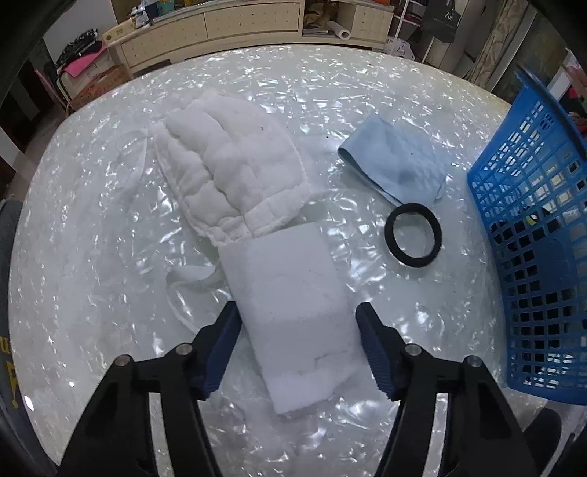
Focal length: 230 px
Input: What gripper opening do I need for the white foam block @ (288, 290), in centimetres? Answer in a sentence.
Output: The real-world width of the white foam block @ (288, 290) is close to 5.4 cm.
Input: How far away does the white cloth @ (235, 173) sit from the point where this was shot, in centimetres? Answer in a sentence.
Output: The distance from the camera to the white cloth @ (235, 173) is 12.9 cm.
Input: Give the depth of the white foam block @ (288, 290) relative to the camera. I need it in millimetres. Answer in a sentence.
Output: The camera is separated from the white foam block @ (288, 290) by 111 mm.
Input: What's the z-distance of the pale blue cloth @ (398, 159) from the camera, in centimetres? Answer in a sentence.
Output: The camera is separated from the pale blue cloth @ (398, 159) by 15.7 cm.
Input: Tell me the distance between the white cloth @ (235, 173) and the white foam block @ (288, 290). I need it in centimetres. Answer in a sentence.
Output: Measured point to point, the white cloth @ (235, 173) and the white foam block @ (288, 290) are 7.7 cm apart.
